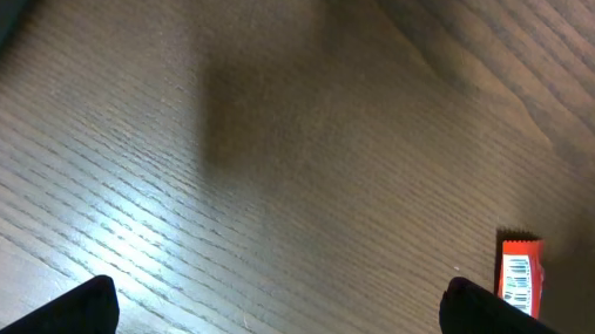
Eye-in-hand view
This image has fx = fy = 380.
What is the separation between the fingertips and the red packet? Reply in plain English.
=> About 189 mm.
